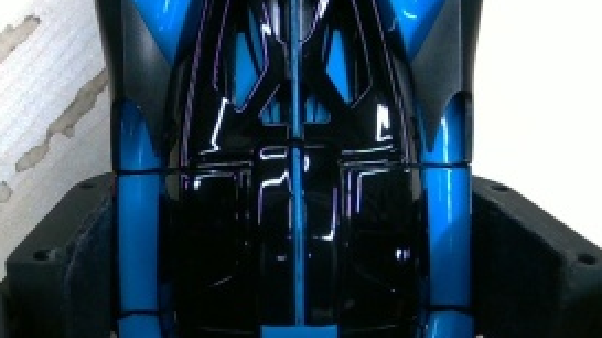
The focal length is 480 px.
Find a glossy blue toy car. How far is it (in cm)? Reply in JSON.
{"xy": [287, 12], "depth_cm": 7.1}
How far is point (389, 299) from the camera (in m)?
0.071
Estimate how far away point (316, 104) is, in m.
0.071
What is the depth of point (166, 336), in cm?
7.2
